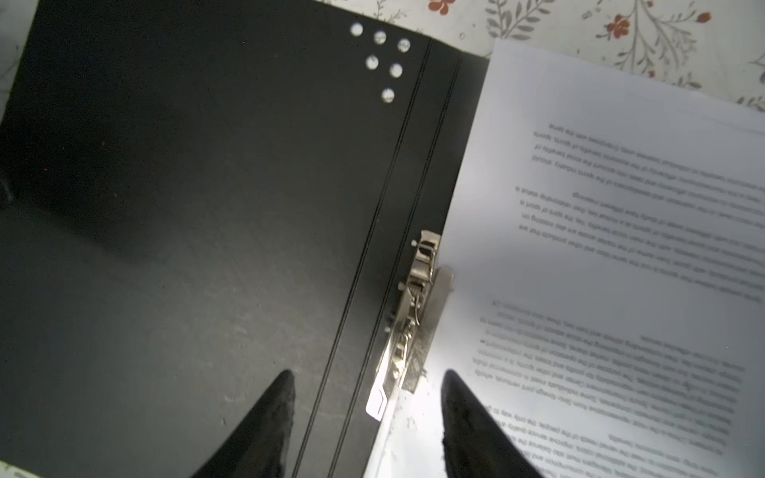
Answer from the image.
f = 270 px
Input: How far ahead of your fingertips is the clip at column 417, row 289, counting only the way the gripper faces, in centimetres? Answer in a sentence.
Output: Counting only the direction the gripper points, the clip at column 417, row 289 is ahead of the jaw tips by 6.0 centimetres.
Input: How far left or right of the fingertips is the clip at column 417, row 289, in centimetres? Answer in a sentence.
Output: Laterally, the clip at column 417, row 289 lies away from the gripper tips by 2.9 centimetres right.
